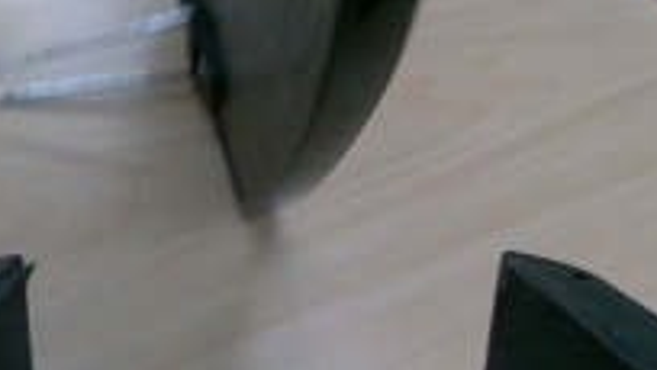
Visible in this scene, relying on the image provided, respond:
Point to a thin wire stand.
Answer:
(85,56)

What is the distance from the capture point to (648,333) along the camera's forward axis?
0.08 metres

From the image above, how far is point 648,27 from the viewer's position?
354mm

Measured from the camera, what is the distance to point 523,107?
0.28 meters

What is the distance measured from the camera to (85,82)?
0.23 meters

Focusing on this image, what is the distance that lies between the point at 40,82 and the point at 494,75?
0.17 m

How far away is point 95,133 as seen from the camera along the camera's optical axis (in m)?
0.21

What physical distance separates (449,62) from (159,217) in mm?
144

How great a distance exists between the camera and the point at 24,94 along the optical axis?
21.5 centimetres

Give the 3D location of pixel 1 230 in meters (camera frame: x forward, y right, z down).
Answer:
(0.179, -0.089, 0.012)

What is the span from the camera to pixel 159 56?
24.7cm

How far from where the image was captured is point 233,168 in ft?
0.68

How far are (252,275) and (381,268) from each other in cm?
3.9

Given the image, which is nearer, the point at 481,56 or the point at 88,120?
the point at 88,120

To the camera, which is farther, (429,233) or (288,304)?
(429,233)

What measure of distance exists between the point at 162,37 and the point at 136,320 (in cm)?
12.0

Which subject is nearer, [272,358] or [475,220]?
[272,358]

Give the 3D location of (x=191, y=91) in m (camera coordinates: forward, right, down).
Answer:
(0.238, -0.047, -0.032)
